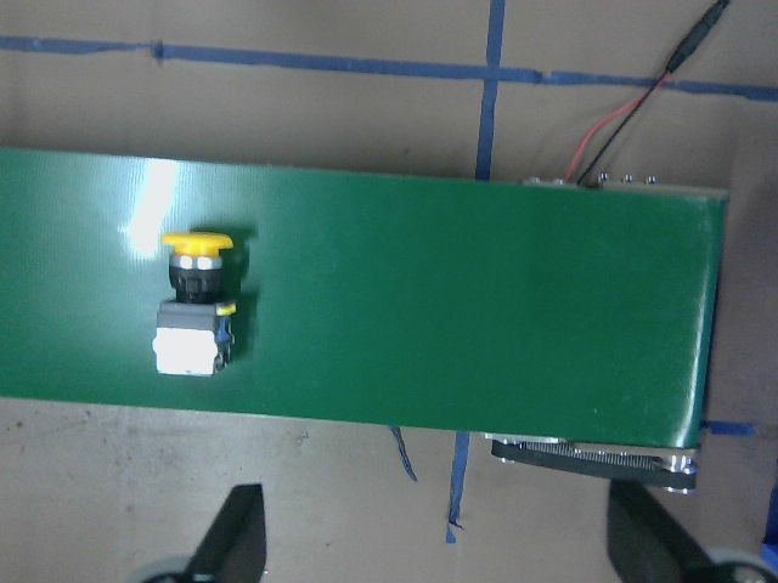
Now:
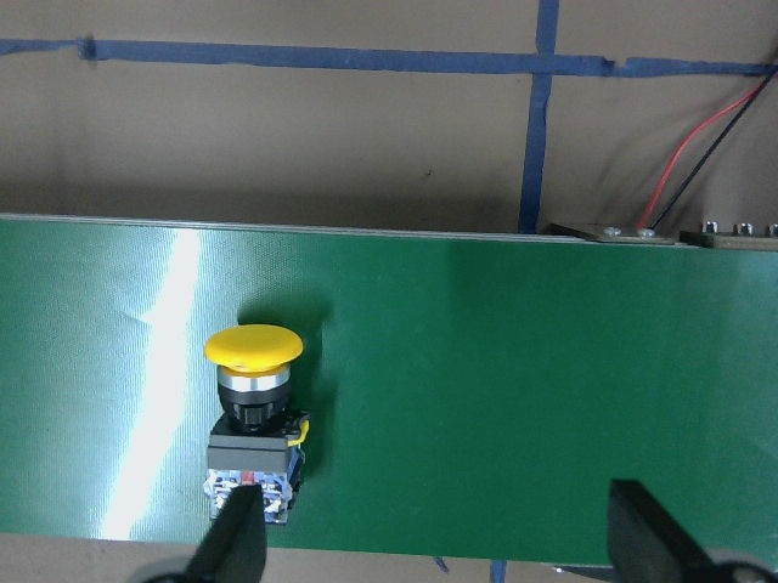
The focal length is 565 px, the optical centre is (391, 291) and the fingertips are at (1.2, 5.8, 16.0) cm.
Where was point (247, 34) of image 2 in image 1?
[277, 45]
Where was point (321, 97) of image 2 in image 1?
[328, 91]
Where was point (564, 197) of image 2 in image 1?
[507, 171]
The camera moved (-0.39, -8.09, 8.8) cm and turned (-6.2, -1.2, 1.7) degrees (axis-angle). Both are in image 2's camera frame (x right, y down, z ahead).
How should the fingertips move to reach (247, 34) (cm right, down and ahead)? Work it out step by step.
Same point in image 1: (277, 45)
Lens distortion: small
Without the rotation = (277, 45) rotated by (6.2, 1.2, -1.7) degrees = (275, -27)
Disparity in y = -27 - 34 = -61 px
Pixels from centre = -27 - 291 = -318 px
Depth = (focal length * move down - pixels from centre * move ahead) / disparity = (565 * (-8.09) - (-318) * 8.8) / (-61) = (-4570.85 - (-2798.4)) / (-61) = -1772.45 / (-61) = 29.1 cm
Right of the camera = (x - centre x) * depth / focal length = (247 - 391) * 29.1 / 565 = -7.4 cm
Down from the camera = (y - centre y) * depth / focal length = (34 - 291) * 29.1 / 565 = -13.2 cm
From the fingertips = (right, down, depth) - fingertips = (-7.4, -13.2, 29.1) - (1.2, 5.8, 16.0) = (-8.6, -19.0, 13.1) cm
Between the fingers? no
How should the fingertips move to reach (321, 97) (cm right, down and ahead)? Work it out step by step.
Same point in image 1: (328, 91)
Lens distortion: small
Without the rotation = (328, 91) rotated by (6.2, 1.2, -1.7) degrees = (330, 22)
Disparity in y = 22 - 97 = -75 px
Pixels from centre = 22 - 291 = -269 px
Depth = (focal length * move down - pixels from centre * move ahead) / disparity = (565 * (-8.09) - (-269) * 8.8) / (-75) = (-4570.85 - (-2367.2)) / (-75) = -2203.65 / (-75) = 29.4 cm
Right of the camera = (x - centre x) * depth / focal length = (321 - 391) * 29.4 / 565 = -3.6 cm
Down from the camera = (y - centre y) * depth / focal length = (97 - 291) * 29.4 / 565 = -10.1 cm
From the fingertips = (right, down, depth) - fingertips = (-3.6, -10.1, 29.4) - (1.2, 5.8, 16.0) = (-4.8, -15.9, 13.4) cm
Between the fingers? no
